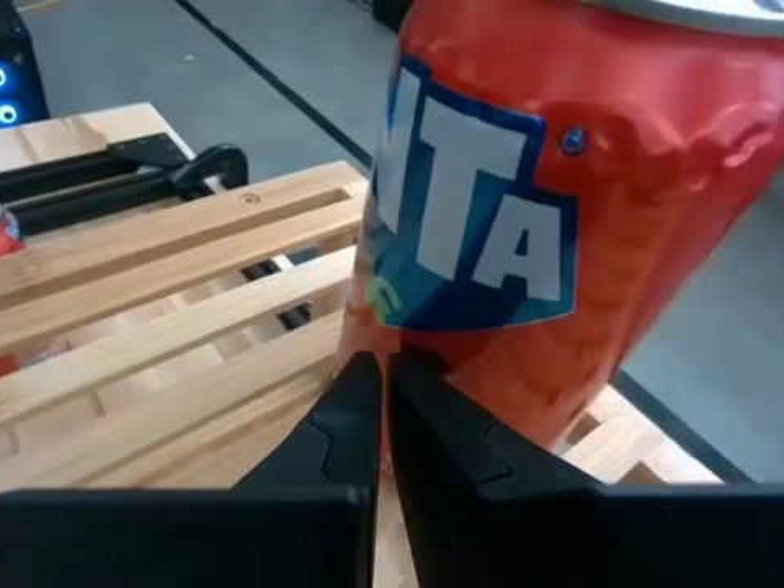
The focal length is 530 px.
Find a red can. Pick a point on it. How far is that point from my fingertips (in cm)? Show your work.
Where the fingertips would meet: at (394, 379), depth ≈ 10.9 cm
Red can: at (595, 116), depth ≈ 7.3 cm
Forward = object depth - fingertip depth = 7.3 - 10.9 = -3.6 cm
Right of the fingertips ≈ 2.4 cm
Down from the fingertips ≈ -4.2 cm
Straight-line distance = √(forward² + right² + down²) = √((-3.6)² + 2.4² + (-4.2)²) = 6.0 cm
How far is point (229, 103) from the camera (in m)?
2.419
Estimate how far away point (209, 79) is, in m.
2.575
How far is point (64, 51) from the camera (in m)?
2.646
